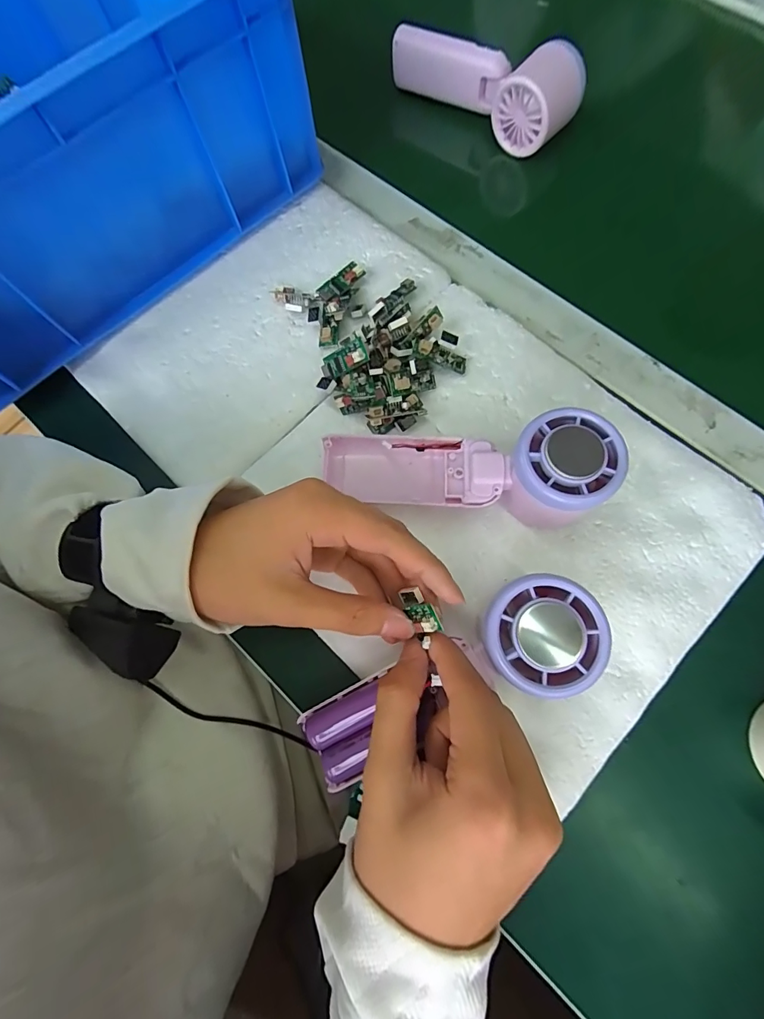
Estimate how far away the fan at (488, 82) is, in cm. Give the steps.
Opposite edges: (392, 75), (584, 94)
Physical size ≈ 16.6 cm
Apparent size = sqrt((584 - 392)^2 + (94 - 75)^2) = 193 px
Focal length ≈ 430 px
Depth = focal length * physical size / apparent size = 430 * 16.6 / 193 = 37.0 cm
